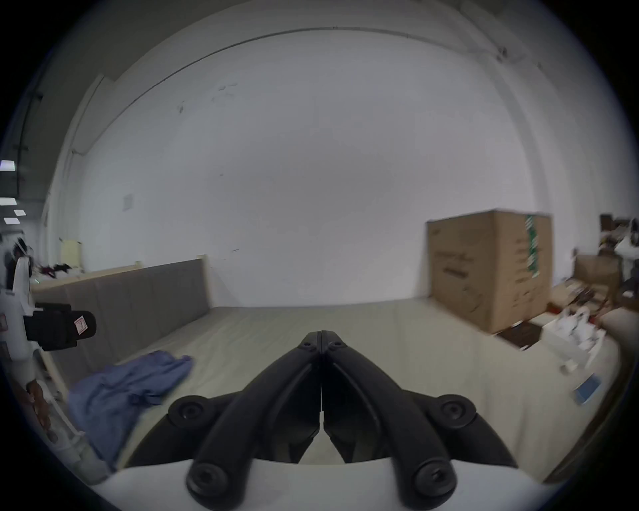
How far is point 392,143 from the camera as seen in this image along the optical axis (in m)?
1.057

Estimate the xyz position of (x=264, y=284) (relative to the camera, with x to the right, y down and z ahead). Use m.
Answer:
(-0.362, 0.190, 1.193)

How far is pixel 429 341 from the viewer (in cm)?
58.5

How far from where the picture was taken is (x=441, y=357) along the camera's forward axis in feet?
1.557

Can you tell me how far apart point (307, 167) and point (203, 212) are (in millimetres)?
808

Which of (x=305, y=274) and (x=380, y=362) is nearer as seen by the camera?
(x=380, y=362)

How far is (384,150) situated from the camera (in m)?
1.068

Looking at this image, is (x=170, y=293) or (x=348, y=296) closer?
(x=170, y=293)

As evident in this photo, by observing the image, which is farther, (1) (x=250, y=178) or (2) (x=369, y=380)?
(1) (x=250, y=178)

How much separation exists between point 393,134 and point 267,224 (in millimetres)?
1049

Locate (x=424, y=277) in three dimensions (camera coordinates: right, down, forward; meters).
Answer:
(0.694, 0.141, 1.117)

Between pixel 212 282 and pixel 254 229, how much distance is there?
0.512m

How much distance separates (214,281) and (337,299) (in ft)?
2.890

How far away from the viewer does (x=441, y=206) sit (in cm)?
106.7

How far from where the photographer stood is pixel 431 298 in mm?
1052

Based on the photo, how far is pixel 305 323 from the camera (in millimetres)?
900

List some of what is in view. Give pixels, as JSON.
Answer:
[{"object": "blue card", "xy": [587, 389]}, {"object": "shirt", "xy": [127, 387]}]

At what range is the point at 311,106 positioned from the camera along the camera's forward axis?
1.073m
